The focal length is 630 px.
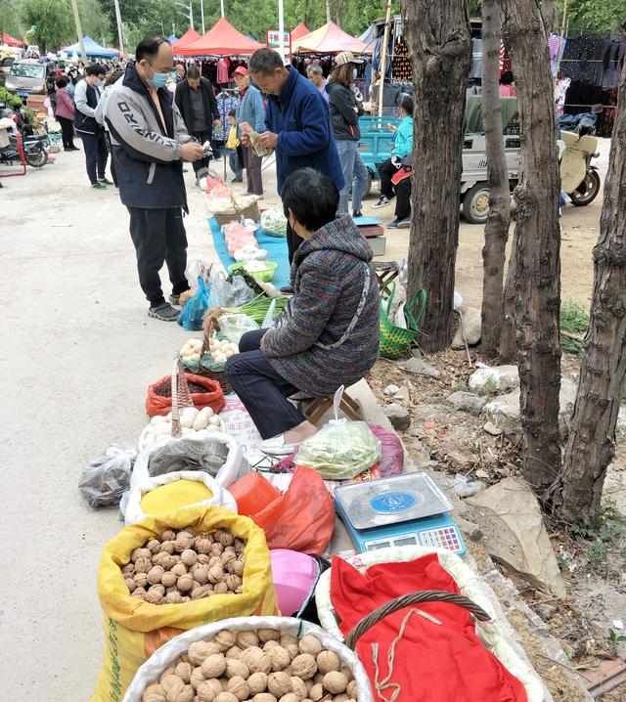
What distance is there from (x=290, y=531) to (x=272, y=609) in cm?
64

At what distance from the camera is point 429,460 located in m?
3.65

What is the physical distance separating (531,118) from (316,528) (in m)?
2.06

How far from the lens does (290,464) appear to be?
2.98 meters

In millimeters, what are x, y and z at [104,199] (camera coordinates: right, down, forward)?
(-3296, -2385, 9914)

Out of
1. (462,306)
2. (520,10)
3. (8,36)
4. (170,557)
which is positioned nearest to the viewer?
(170,557)

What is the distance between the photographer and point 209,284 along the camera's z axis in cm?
502

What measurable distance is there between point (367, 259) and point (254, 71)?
2.20 m

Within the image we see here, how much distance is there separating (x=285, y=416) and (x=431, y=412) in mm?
1450

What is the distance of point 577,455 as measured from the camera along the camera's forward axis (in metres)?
2.91

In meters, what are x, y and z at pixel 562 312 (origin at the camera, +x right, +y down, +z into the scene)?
(2.23, -0.35, 5.62)

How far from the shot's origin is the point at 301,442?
3047 millimetres

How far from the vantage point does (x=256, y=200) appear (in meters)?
8.18

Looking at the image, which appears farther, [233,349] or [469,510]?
[233,349]

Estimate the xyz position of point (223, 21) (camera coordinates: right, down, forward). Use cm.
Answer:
(-307, -1133, 2156)

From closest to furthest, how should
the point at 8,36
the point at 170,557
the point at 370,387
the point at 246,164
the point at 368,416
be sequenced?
the point at 170,557 → the point at 368,416 → the point at 370,387 → the point at 246,164 → the point at 8,36

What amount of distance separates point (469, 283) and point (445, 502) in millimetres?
4390

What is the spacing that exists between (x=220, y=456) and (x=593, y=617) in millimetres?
1721

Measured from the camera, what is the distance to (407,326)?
15.5ft

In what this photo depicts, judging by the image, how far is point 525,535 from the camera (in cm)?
289

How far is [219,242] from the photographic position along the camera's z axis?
7.46m

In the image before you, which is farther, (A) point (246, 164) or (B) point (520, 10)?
(A) point (246, 164)

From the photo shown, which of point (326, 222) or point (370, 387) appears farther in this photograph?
point (370, 387)
